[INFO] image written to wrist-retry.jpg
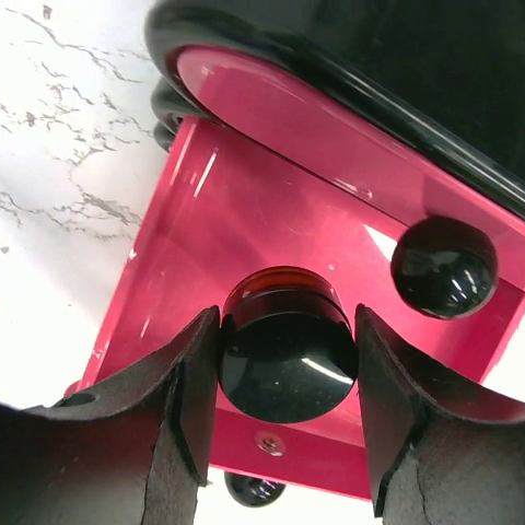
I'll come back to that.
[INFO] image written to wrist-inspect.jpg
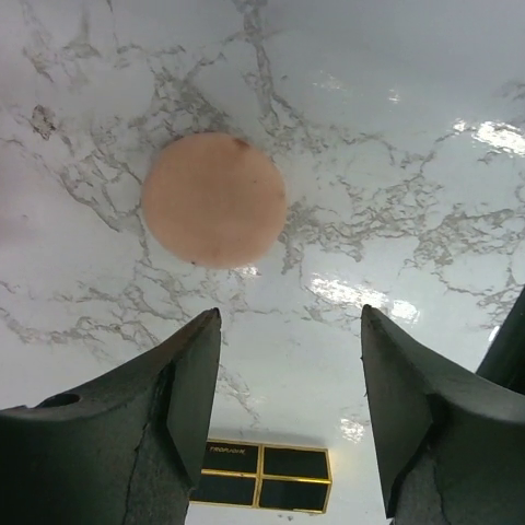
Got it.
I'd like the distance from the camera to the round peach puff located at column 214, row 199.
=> The round peach puff located at column 214, row 199 sits about 174 mm away.
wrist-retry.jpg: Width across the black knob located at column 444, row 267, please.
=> That'd be about 29 mm.
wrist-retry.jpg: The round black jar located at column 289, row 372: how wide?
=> Roughly 40 mm.
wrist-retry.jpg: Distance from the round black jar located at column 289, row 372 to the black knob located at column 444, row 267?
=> Just about 54 mm.
